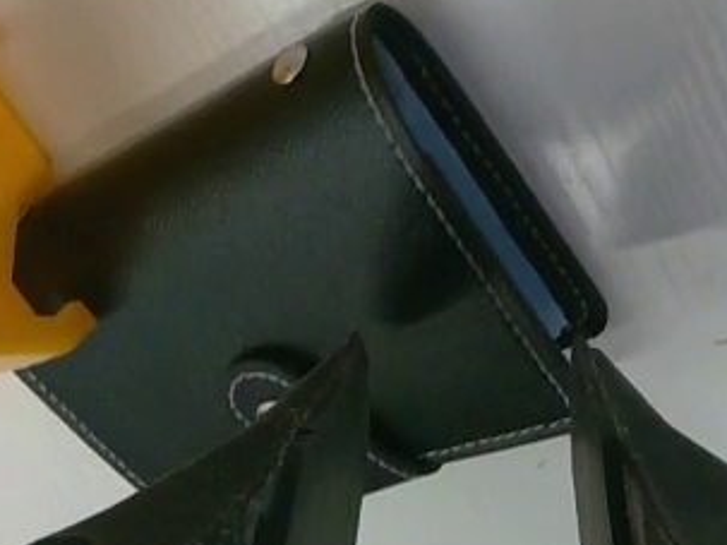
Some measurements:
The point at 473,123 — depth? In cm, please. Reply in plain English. The range from the camera to the point at 473,123 is 15.0 cm.
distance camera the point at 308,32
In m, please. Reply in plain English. The point at 308,32 is at a depth of 0.155 m.
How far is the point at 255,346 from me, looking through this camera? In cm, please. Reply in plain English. The camera is separated from the point at 255,346 by 17.2 cm.
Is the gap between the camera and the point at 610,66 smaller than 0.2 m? Yes.
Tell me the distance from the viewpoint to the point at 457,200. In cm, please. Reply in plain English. From the lens, the point at 457,200 is about 14.3 cm away.
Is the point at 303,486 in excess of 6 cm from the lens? Yes.
